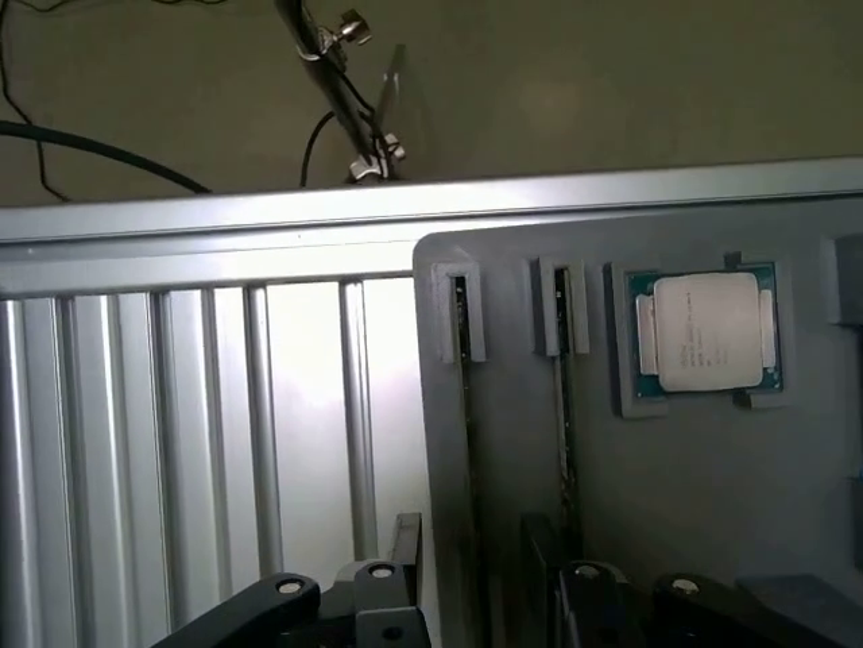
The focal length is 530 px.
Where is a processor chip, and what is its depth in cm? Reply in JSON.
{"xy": [704, 332], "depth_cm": 19.0}
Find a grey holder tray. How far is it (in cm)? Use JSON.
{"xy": [701, 512], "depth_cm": 20.4}
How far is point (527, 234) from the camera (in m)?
0.202
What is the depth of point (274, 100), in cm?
106.2
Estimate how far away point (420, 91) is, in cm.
105.2
